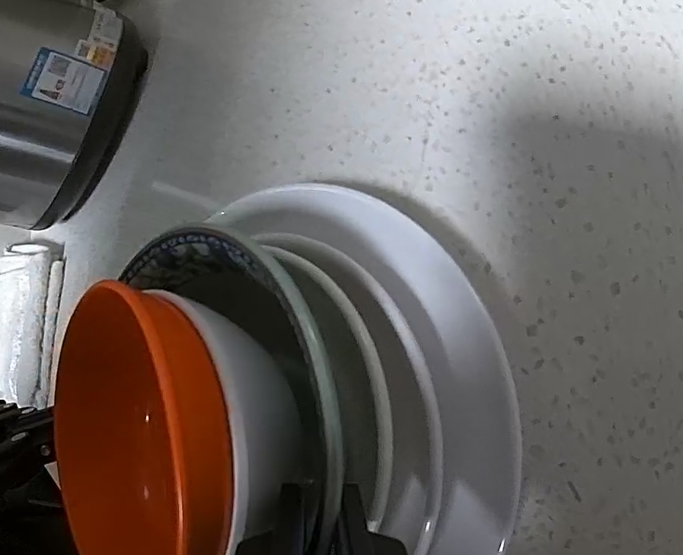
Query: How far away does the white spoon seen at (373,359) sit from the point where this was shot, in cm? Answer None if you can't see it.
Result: None
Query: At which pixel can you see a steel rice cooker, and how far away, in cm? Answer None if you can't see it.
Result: (4,110), 26.2 cm
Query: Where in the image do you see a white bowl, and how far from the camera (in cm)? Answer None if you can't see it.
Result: (255,401), 11.6 cm
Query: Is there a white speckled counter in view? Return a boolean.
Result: True
